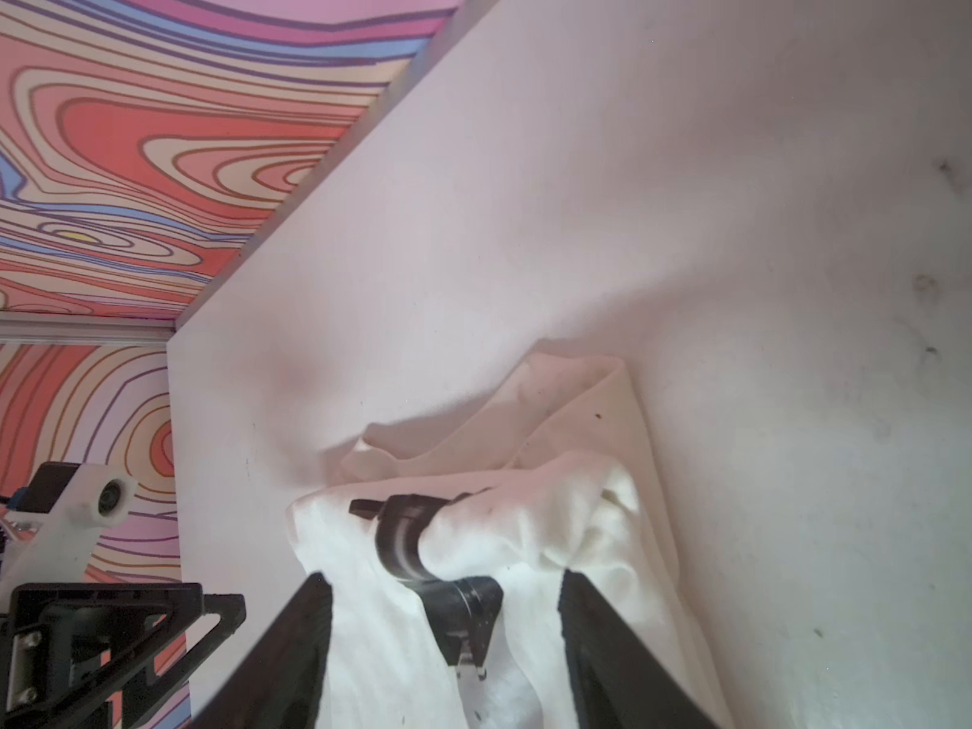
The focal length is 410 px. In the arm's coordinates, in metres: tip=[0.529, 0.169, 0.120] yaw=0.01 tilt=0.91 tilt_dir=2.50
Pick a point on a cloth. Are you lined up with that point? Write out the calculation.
Cloth: at (511, 536)
Where the gripper would land if it went straight down: (549, 536)
Offset right in the image ~ -0.012 m
Offset up in the image ~ -0.003 m
Image right, in the arm's axes = (cos(yaw), sin(yaw)) = (cos(0.01), sin(0.01)) = (1.000, 0.010)
Image up, in the arm's axes = (-sin(yaw), cos(yaw)) = (-0.010, 1.000)
Move = offset right * image right + offset up * image up = -0.012 * (1.000, 0.010) + (-0.003) * (-0.010, 1.000) = (-0.012, -0.003) m
Goal = tip + move = (0.529, 0.169) + (-0.012, -0.003) = (0.517, 0.166) m
Distance to move = sqrt((-0.012)**2 + (-0.003)**2) = 0.012 m
Lined up (within 0.02 m)? 0.012 < 0.02, so yes
